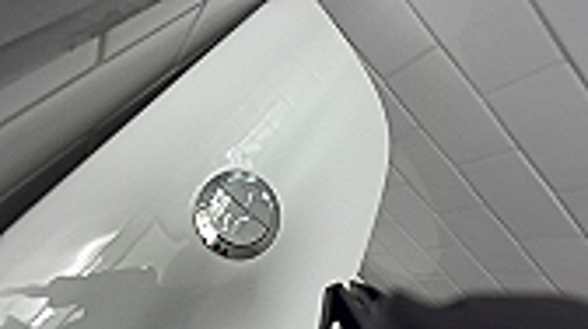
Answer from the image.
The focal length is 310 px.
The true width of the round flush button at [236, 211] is 6 cm.
